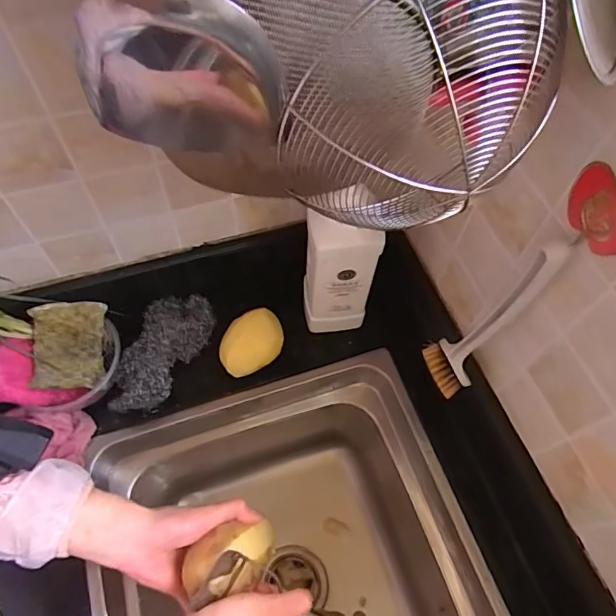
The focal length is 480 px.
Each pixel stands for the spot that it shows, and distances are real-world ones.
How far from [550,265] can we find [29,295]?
567 mm

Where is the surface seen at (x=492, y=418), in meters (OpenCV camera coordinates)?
(0.225, 0.135, 0.590)

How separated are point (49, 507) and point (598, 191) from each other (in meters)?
0.491

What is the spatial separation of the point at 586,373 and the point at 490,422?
209mm

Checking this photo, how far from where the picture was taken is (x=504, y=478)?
1.877ft

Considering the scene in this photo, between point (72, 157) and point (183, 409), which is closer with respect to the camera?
point (72, 157)

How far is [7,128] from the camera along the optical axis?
1.342ft

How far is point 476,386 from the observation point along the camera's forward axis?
23.60 inches

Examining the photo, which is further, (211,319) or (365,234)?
(211,319)

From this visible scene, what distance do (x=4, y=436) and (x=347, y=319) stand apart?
1.341 ft

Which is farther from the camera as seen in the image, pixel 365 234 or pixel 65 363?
pixel 65 363

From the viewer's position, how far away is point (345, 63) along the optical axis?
23.7 cm

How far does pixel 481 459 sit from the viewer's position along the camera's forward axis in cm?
59.5

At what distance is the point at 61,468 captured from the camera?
431 mm

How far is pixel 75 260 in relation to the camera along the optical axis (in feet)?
1.881

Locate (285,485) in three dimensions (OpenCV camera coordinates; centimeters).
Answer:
(-3.7, 29.1, 79.3)

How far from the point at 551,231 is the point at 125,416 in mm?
521

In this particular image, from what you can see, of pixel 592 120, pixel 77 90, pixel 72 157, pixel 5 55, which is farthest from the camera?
pixel 72 157

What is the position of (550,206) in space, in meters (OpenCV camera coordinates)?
(0.193, -0.081, 0.384)

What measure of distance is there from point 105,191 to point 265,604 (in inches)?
16.87

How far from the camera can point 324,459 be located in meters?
0.804

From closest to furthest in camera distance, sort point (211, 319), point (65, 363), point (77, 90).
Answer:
point (77, 90), point (65, 363), point (211, 319)

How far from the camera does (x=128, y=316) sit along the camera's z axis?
0.649m
